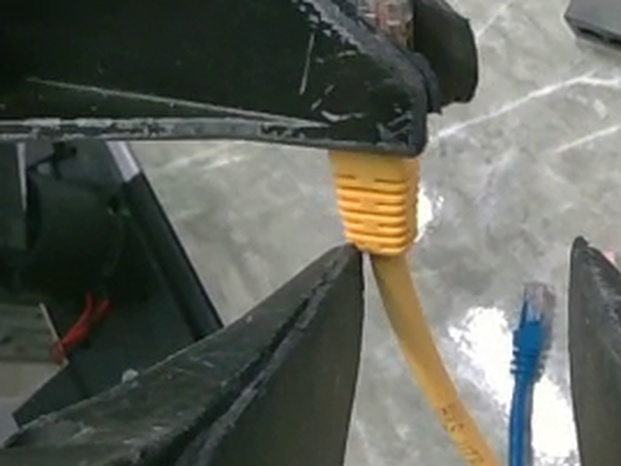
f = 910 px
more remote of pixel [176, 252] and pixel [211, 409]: Pixel [176, 252]
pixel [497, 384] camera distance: 40.7 centimeters
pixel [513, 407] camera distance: 39.7 centimeters
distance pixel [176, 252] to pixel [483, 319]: 17.5 centimeters
